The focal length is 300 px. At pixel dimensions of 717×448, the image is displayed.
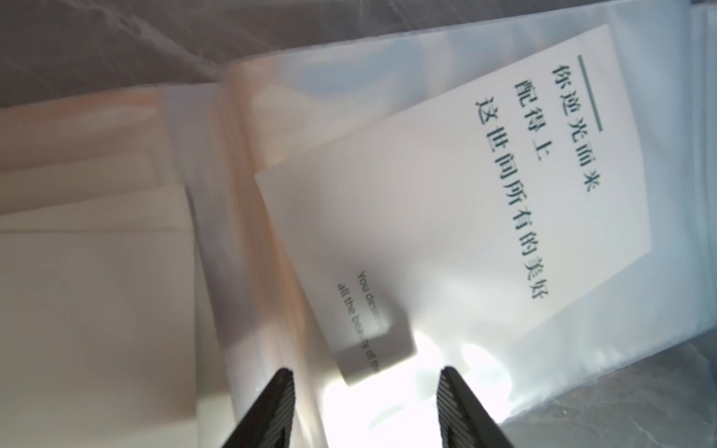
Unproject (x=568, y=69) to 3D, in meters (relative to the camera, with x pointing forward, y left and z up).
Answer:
(0.111, -0.080, 0.055)

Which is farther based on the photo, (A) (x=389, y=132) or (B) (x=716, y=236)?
(B) (x=716, y=236)

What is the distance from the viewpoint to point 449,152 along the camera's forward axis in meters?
0.105

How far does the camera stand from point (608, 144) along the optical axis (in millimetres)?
120

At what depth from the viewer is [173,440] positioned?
0.101 metres

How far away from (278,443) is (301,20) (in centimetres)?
12.3

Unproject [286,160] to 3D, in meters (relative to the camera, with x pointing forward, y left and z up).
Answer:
(0.094, 0.022, 0.019)

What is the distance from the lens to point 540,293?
0.396ft

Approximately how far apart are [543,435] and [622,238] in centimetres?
9.8

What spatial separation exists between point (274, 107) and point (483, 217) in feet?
0.263

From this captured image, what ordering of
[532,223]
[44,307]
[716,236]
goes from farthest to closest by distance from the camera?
[716,236] → [532,223] → [44,307]

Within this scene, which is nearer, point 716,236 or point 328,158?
point 328,158

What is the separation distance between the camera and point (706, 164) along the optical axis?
135 mm

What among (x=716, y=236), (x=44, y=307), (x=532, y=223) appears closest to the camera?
(x=44, y=307)

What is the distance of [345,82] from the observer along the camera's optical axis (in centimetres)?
9.4

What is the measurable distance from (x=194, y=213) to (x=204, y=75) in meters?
0.048

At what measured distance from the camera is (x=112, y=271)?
3.68 inches

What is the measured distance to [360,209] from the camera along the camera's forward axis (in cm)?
10.0

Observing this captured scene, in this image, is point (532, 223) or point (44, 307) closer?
point (44, 307)

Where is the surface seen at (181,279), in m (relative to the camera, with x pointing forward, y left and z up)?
(0.096, 0.054, -0.016)

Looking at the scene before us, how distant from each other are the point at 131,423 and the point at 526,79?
6.69 inches

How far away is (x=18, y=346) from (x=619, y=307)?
21.5cm

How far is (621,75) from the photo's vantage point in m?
0.117
